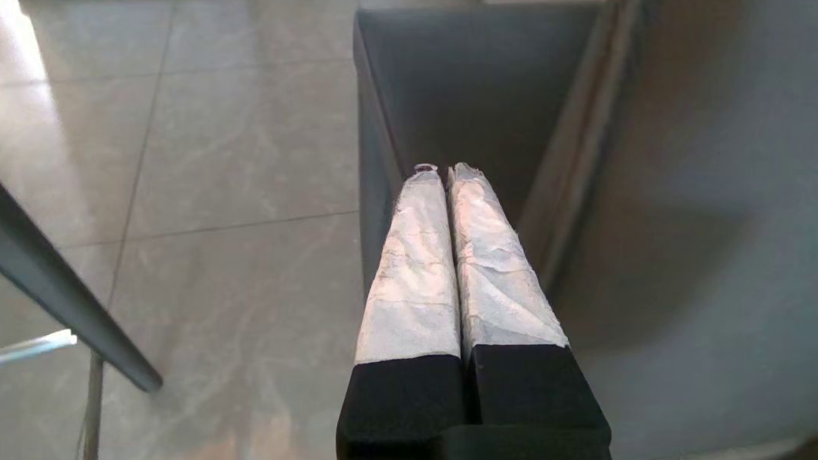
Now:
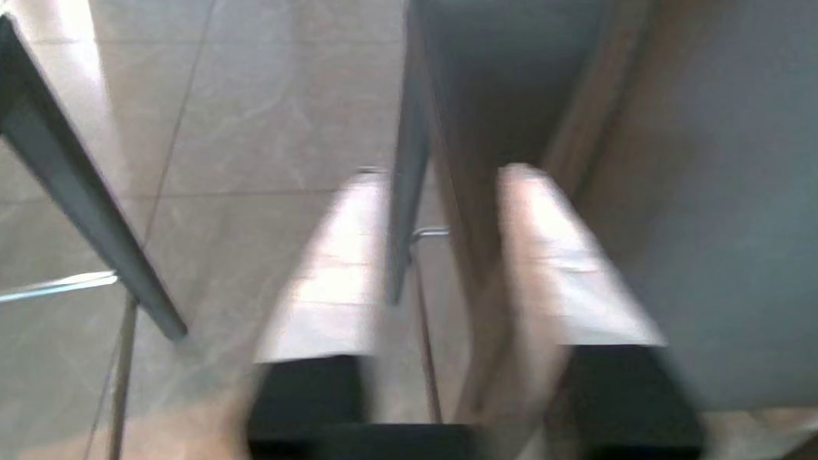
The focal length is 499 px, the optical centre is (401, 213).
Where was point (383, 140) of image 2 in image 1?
[353, 160]
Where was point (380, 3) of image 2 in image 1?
[341, 19]
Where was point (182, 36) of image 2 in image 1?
[140, 69]
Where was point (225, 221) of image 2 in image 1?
[196, 260]
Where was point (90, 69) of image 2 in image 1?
[45, 112]
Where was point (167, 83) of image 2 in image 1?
[127, 120]
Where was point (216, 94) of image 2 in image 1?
[178, 127]
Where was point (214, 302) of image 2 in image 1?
[189, 348]
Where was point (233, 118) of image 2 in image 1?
[197, 150]
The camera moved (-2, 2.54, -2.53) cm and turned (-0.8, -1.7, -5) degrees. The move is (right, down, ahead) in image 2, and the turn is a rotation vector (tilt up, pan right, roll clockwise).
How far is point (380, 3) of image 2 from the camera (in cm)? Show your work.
Match in image 1: (341, 19)
Lens distortion: small
With the camera's turn undone = (341, 19) rotated by (0.8, 1.7, 5) degrees = (373, 8)
Shift in x = 373 - 380 = -7 px, too small to triangulate
Depth by eye ~ 160.7 cm
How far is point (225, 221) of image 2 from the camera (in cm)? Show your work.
Match in image 1: (196, 260)
Lens distortion: small
With the camera's turn undone = (196, 260) rotated by (0.8, 1.7, 5) degrees = (210, 235)
Shift in x = 210 - 225 = -15 px
Pixels from centre = 210 - 401 = -191 px
Depth = (focal length * move right - pixels from centre * move ahead) / shift = (499 * (-2) - (-191) * (-2.53)) / (-15) = (-998 - 483.23) / (-15) = -1481.23 / (-15) = 98.7 cm
